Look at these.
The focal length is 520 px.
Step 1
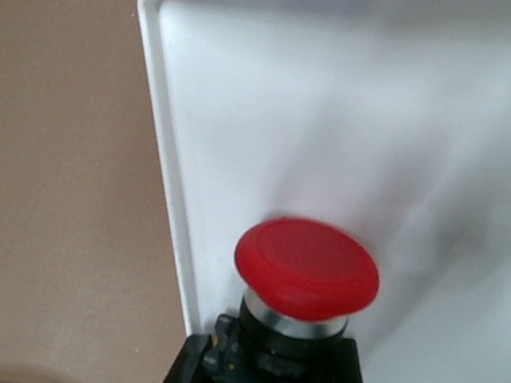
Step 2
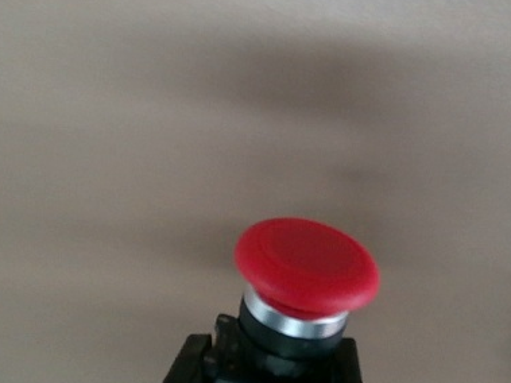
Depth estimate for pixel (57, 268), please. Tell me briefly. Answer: From the lens, pixel (57, 268) is about 306 millimetres away.
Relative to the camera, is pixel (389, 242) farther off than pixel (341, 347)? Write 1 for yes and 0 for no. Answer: 1
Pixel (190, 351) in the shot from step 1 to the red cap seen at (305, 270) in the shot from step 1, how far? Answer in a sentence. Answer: Measured in 3D, the distance from pixel (190, 351) in the shot from step 1 to the red cap seen at (305, 270) in the shot from step 1 is 41 millimetres.
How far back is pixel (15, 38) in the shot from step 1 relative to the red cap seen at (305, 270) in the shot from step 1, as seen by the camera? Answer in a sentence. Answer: Pixel (15, 38) in the shot from step 1 sits deeper in the scene than the red cap seen at (305, 270) in the shot from step 1, by 162 millimetres.
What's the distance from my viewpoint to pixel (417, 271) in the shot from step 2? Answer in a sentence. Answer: Pixel (417, 271) in the shot from step 2 has a depth from the camera of 277 millimetres.
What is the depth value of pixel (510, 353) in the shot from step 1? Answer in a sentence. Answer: The estimated depth of pixel (510, 353) in the shot from step 1 from the camera is 173 millimetres.
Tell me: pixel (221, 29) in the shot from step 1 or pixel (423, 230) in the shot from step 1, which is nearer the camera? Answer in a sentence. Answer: Looking at pixel (221, 29) in the shot from step 1 and pixel (423, 230) in the shot from step 1, the camera sits closer to pixel (221, 29) in the shot from step 1.
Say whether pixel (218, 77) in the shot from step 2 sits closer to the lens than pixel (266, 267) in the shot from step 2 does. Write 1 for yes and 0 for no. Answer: 0
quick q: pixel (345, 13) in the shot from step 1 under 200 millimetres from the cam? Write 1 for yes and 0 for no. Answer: 1
